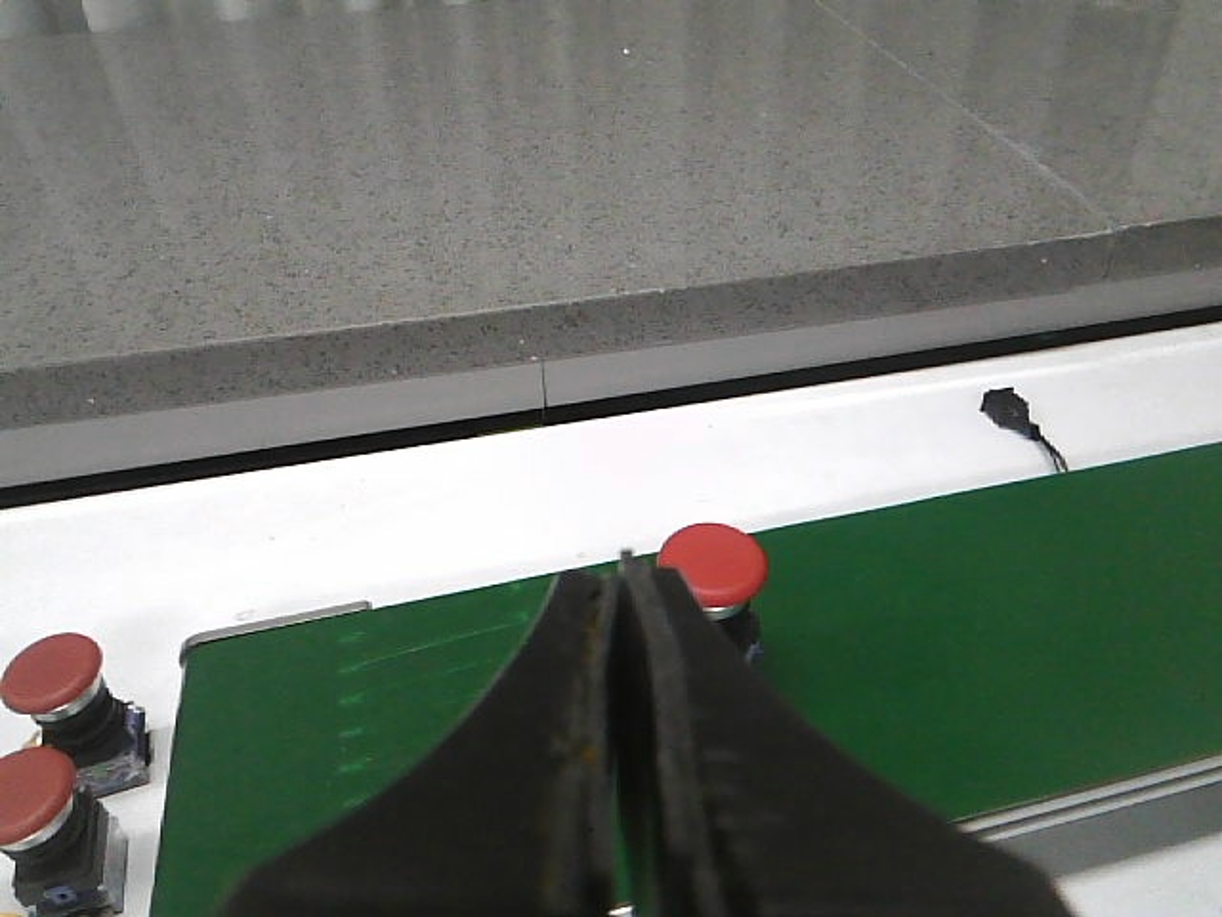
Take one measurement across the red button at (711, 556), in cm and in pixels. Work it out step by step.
Actual size ≈ 3.8 cm
Endpoints: (683, 528), (752, 597)
Size in pixels = √((752 − 683)² + (597 − 528)²) = 98 px
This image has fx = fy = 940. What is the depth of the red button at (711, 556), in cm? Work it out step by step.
Distance from the camera = focal length × actual size ÷ size in pixels = 940 × 3.8 ÷ 98 = 36.4 cm
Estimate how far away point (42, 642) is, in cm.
39.7
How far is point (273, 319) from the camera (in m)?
0.547
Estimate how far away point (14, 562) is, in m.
0.533
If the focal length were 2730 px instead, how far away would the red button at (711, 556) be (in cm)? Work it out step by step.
Distance from the camera = focal length × actual size ÷ size in pixels = 2730 × 3.8 ÷ 98 = 105.9 cm
